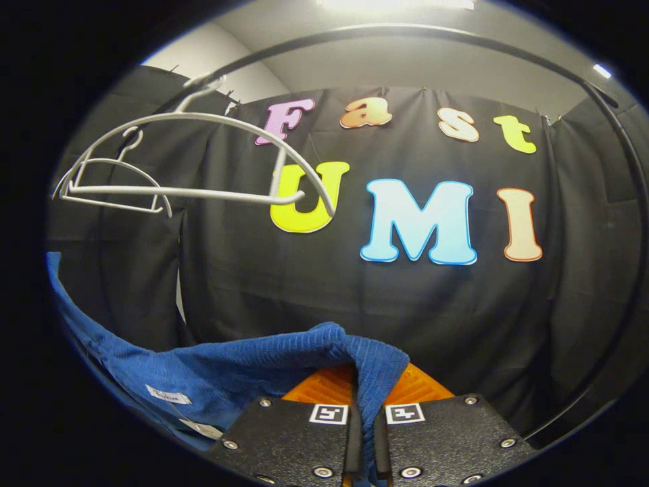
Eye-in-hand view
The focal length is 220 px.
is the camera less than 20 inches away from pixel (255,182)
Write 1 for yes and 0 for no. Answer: 0
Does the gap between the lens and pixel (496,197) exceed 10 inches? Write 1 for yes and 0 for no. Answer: 1
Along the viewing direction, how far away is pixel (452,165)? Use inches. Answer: 23.4 inches.
